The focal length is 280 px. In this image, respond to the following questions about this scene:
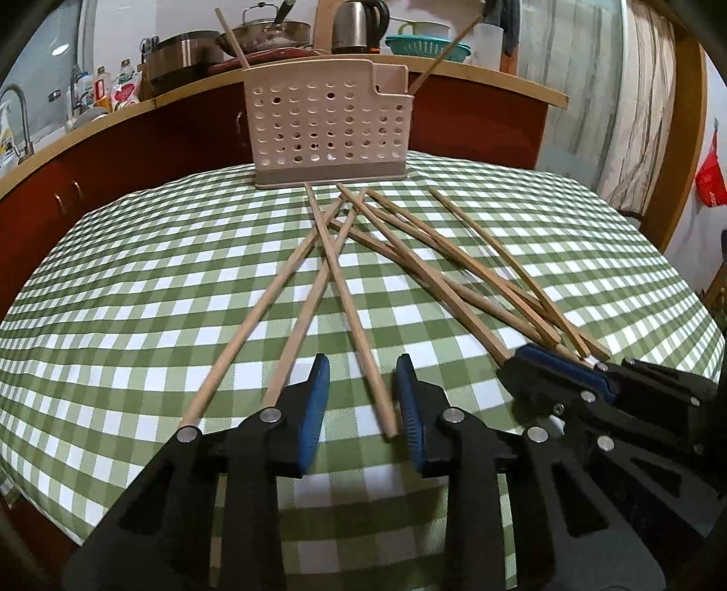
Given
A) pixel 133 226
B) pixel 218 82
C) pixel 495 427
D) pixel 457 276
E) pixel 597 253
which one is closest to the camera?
pixel 495 427

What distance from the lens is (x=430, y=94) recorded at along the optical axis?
49.8 centimetres

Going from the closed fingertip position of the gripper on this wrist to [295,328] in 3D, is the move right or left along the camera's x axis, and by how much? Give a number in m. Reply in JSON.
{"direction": "left", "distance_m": 0.035}

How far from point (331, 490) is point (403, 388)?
0.168 feet

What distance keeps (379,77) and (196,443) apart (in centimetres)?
37.6

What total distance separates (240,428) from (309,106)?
0.287 meters

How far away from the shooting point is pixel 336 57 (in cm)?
45.2

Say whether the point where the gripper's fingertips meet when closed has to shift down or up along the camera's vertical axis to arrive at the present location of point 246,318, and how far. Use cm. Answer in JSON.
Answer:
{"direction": "up", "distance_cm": 2.0}

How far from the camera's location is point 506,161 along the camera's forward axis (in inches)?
22.55

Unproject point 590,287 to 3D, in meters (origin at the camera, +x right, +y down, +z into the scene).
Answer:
(0.194, -0.005, 0.182)

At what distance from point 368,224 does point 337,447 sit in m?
0.181

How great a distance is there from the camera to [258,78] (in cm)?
20.7

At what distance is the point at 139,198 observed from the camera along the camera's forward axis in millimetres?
316

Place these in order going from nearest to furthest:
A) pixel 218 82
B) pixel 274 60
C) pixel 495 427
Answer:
pixel 495 427 < pixel 218 82 < pixel 274 60

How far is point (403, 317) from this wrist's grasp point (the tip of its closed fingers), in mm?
40

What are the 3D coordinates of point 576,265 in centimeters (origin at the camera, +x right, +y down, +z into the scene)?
(19.8, -2.6, 20.5)

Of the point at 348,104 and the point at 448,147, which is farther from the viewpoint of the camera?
the point at 448,147

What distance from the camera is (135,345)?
0.131 metres

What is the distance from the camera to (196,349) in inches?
5.28

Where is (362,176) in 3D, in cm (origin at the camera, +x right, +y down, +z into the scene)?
(-0.1, -13.5, 30.5)

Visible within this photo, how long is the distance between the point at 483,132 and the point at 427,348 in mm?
620

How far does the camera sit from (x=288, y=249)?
0.206 m

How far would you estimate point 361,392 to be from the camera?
12.3 centimetres

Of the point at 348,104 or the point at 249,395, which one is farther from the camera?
the point at 348,104

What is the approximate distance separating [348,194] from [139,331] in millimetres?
217

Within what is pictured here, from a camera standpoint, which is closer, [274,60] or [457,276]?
[457,276]

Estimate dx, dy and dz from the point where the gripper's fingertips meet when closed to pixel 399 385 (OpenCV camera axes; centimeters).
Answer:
(1.5, 0.2, -2.2)
